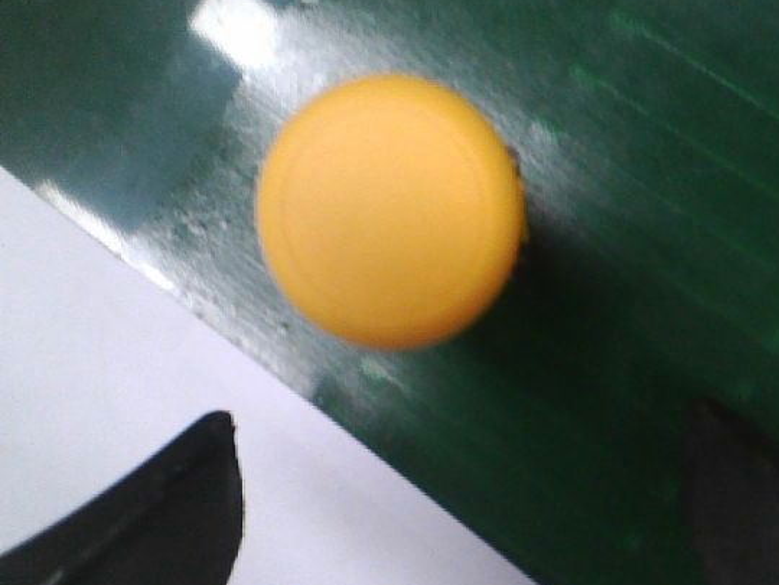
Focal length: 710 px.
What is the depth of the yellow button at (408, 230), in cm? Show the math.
True span ≈ 3.5 cm
Edge pixels: (295, 117), (486, 308)
Span in pixels = √((486 - 295)² + (308 - 117)²) = 270 px
Distance from the camera = focal length · true span / span in pixels = 710 · 3.5 / 270 = 9.2 cm
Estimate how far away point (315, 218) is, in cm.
8.9
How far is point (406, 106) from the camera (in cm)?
8.8
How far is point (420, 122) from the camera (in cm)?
8.7
